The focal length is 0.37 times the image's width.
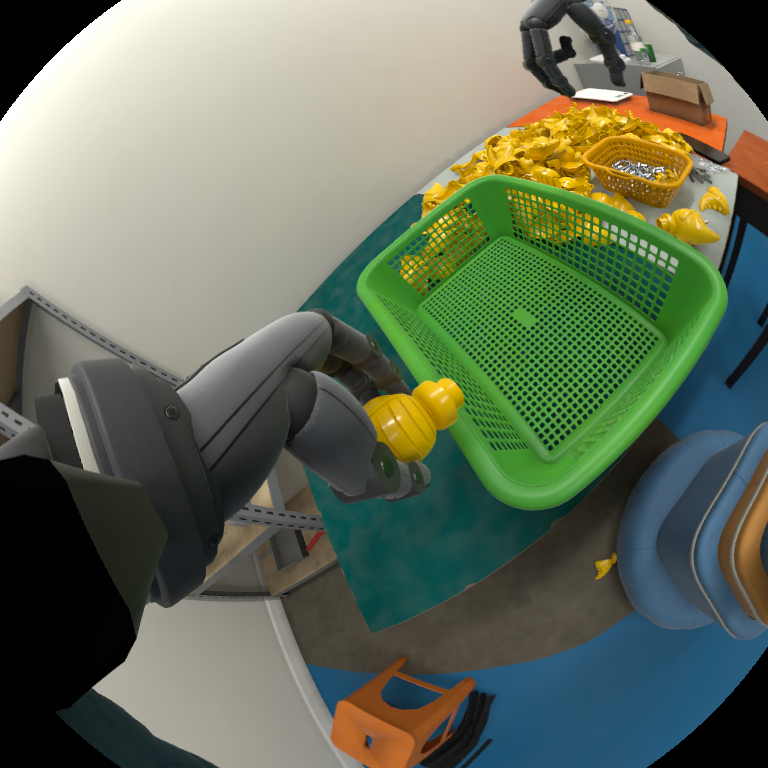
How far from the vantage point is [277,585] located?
1.116 meters

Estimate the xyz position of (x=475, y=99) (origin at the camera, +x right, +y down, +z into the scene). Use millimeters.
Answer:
(289, -900, 523)

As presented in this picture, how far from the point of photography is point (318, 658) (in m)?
0.887

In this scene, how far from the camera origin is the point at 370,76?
0.409 metres

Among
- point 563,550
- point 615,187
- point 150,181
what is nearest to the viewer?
point 615,187

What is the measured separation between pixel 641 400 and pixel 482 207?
377 millimetres

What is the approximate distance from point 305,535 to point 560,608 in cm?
110.5

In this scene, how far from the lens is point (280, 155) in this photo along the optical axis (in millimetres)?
487

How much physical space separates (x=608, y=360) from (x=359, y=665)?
1.418 meters

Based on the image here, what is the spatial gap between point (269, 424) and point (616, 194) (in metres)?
0.540

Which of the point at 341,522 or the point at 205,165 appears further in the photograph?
the point at 205,165

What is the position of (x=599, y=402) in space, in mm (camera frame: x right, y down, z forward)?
(220, 19, 227)

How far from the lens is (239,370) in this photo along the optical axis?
0.070 m

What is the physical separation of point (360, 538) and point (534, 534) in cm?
21.5

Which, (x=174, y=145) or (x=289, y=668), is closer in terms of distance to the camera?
(x=174, y=145)

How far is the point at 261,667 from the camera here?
74.5 cm

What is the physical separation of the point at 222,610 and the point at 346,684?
2.269ft

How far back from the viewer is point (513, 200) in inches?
12.58

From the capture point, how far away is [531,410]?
0.266 meters

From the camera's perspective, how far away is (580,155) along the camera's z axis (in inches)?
12.69

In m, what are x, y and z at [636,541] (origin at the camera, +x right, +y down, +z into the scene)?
(0.624, 0.389, 0.411)

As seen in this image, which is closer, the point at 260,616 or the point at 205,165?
the point at 205,165

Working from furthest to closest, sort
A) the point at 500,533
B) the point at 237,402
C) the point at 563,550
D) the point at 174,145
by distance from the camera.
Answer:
the point at 563,550 → the point at 174,145 → the point at 500,533 → the point at 237,402
